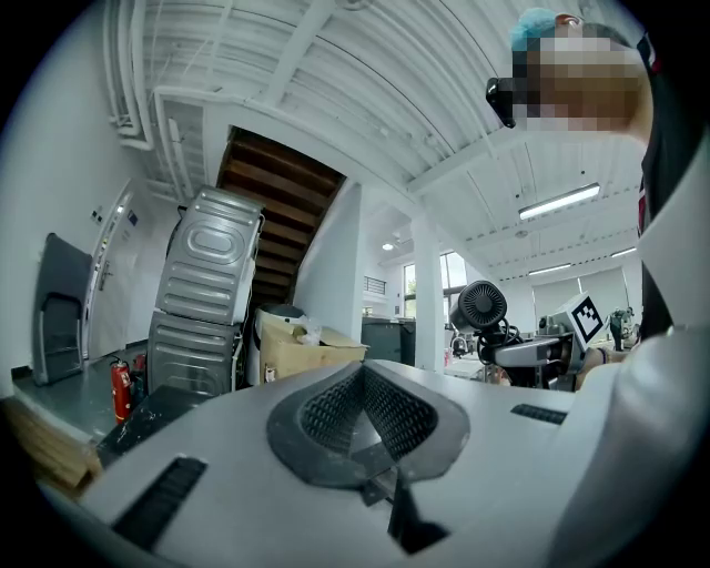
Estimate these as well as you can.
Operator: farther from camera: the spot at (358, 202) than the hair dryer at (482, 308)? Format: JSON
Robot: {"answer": true}
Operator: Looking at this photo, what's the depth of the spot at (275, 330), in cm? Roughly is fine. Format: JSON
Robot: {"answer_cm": 107}
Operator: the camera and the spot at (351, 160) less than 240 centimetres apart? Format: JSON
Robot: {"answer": true}
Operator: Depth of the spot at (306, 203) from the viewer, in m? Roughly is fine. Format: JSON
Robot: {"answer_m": 1.79}
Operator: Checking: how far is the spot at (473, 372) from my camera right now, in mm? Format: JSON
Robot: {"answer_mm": 1511}
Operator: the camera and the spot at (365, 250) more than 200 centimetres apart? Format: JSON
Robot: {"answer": false}
